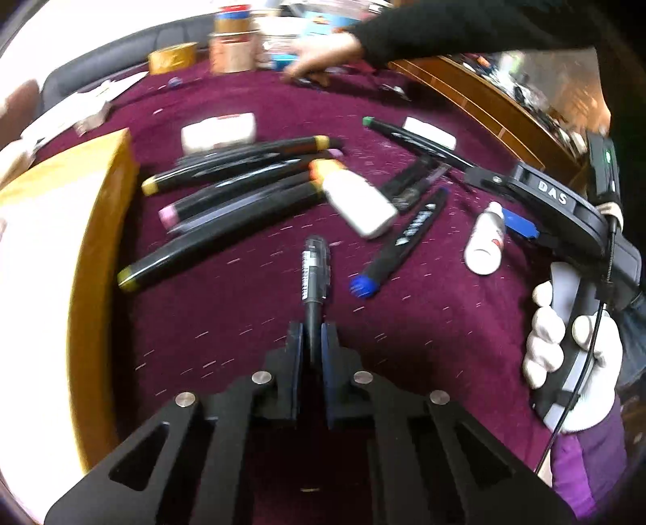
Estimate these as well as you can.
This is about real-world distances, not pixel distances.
[request] Compute the norm of the vector from point column 262, row 334 to point column 388, row 223.
[reply] 10.9 centimeters
[request] Compute the norm of the vector from point column 434, row 379 to point column 459, row 280.
[reply] 8.2 centimeters
[request] Compute the norm of the vector from point column 168, row 258 to point column 311, row 459.
[reply] 13.6 centimeters
[request] Tell me the distance from the viewpoint to point column 388, row 223.
[reply] 16.5 centimeters
[request] How far into the scene is point column 459, row 280, counting from the camera?
[reply] 16.9 centimeters
[request] Would you say point column 395, row 433 sits under 3 centimeters away from the camera? Write 1 for yes and 0 for no.
[reply] 0
[request] From this vantage point, how far off is point column 434, row 379?
[reply] 12.8 centimeters
[request] What's the distance from my viewpoint to point column 262, row 334?
[reply] 12.9 centimeters
